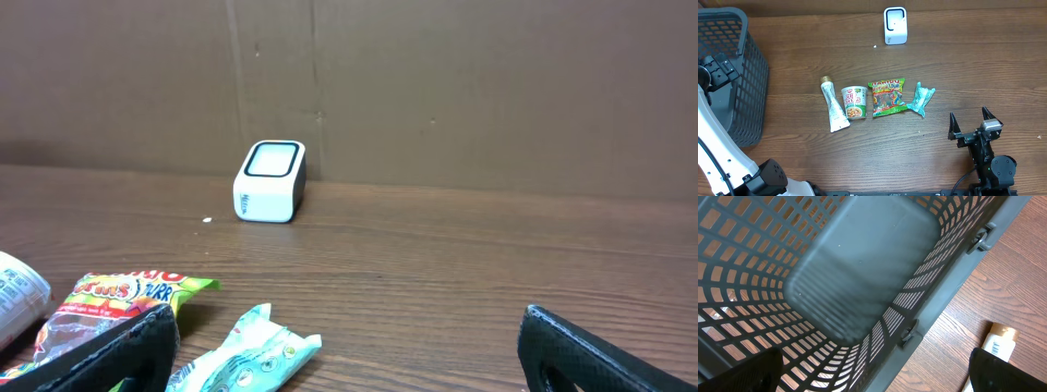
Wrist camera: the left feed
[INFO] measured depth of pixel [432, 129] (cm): 59
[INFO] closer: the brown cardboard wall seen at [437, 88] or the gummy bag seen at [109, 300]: gummy bag
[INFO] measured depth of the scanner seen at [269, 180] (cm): 51
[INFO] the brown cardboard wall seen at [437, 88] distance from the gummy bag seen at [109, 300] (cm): 51
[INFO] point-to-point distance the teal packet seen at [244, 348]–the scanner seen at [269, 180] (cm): 29
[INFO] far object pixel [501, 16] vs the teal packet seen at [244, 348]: pixel [501, 16]
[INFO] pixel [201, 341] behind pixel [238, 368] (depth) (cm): 8
